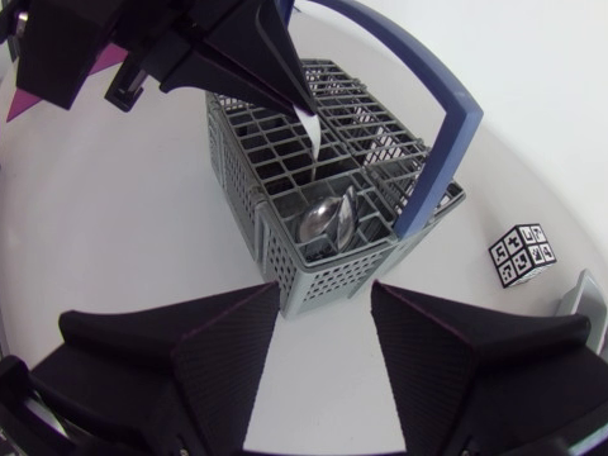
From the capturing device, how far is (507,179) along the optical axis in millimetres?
433

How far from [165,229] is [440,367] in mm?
280

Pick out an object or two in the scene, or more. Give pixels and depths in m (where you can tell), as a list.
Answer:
- silver spoon [329,219]
- utensil [314,134]: 0.166 m
- small black-and-white marker cube [521,255]: 0.272 m

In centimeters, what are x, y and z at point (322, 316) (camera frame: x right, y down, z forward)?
(1.6, 8.1, 25.5)

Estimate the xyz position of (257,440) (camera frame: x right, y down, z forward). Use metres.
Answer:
(-0.042, 0.173, 0.186)

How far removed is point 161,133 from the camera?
1.143 feet

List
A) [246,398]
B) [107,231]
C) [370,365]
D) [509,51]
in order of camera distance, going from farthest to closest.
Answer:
[509,51], [107,231], [370,365], [246,398]

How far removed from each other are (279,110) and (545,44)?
59.0 cm

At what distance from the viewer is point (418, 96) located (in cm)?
52.9

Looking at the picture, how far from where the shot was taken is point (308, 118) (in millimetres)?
152

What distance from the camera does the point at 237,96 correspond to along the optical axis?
0.131 metres

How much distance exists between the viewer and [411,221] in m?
0.152

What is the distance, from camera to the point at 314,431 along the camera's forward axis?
7.74 inches

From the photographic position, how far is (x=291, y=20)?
68.0cm

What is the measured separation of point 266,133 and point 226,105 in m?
0.049

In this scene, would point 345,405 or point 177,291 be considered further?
point 177,291

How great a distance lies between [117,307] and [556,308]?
1.803ft

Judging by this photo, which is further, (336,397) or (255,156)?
(336,397)
